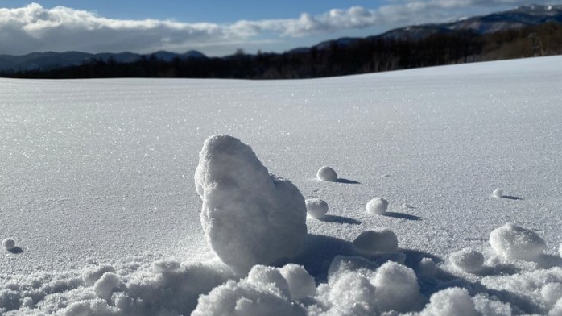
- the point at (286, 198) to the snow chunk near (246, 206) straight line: 0.1 m
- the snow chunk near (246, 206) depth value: 1.5 m
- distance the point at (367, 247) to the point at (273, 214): 0.2 m
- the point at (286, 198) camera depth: 1.5 m
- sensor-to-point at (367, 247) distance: 1.4 m
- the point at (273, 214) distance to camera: 1.5 m
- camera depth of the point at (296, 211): 1.5 m
